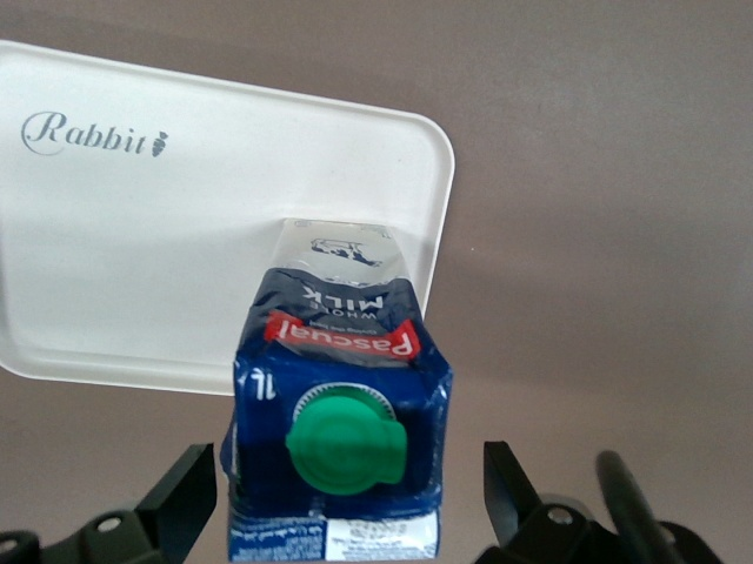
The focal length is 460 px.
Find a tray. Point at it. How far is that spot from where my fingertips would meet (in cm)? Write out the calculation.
Where the fingertips would meet: pixel (349, 449), depth ≈ 16.4 cm
Tray: pixel (153, 182), depth ≈ 29.6 cm
Ahead = object depth − fingertip depth = 29.6 − 16.4 = 13.2 cm
Right of the fingertips ≈ -13.7 cm
Down from the fingertips ≈ -12.6 cm
Straight-line distance = √(ahead² + right² + down²) = √(13.2² + (-13.7)² + (-12.6)²) = 22.8 cm
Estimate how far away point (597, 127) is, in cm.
31.8
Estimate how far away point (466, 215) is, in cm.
32.8
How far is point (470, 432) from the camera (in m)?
0.387
